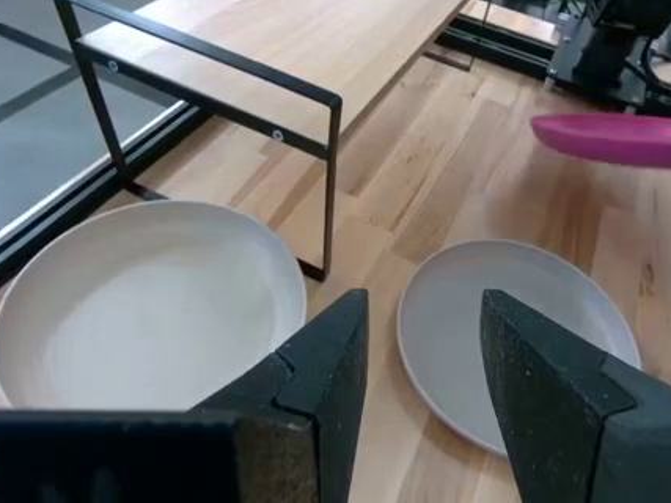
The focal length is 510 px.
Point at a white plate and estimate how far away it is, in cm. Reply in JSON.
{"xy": [153, 304], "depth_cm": 38.1}
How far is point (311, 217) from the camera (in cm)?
46.2
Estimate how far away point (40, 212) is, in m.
0.402
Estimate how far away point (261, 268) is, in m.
0.409
